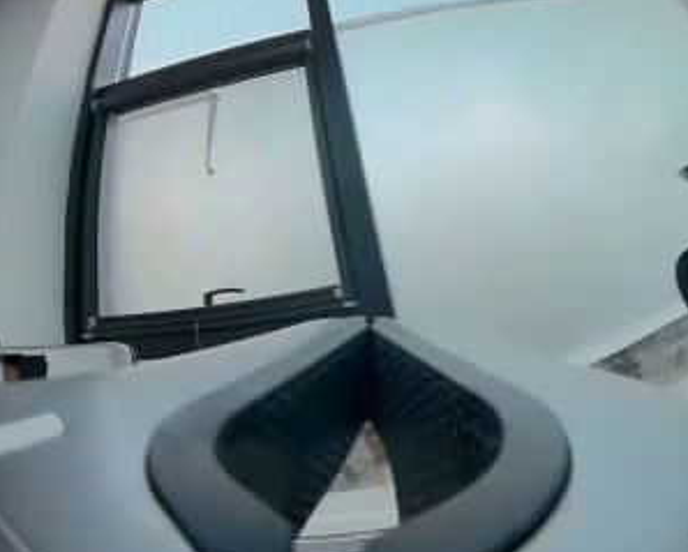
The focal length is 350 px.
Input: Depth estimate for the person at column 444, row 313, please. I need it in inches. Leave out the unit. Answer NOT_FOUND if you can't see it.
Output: NOT_FOUND
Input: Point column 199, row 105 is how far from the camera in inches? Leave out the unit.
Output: 40.8
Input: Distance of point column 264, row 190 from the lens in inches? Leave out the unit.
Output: 38.9
